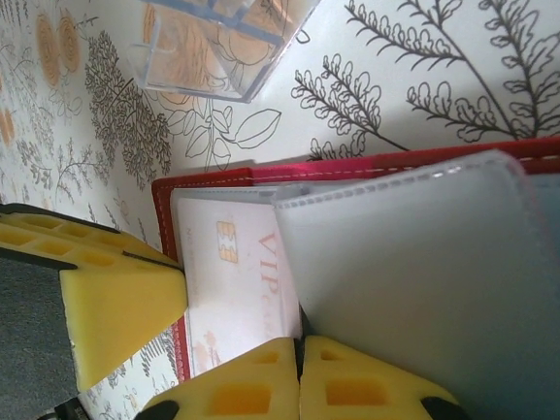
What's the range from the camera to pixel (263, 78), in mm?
96 mm
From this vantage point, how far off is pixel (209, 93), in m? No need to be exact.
0.11 m
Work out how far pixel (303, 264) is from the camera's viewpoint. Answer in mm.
89 mm
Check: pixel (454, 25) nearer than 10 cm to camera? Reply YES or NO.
YES
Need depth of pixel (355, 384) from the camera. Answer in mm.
70 mm
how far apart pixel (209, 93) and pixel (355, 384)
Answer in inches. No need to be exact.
3 in
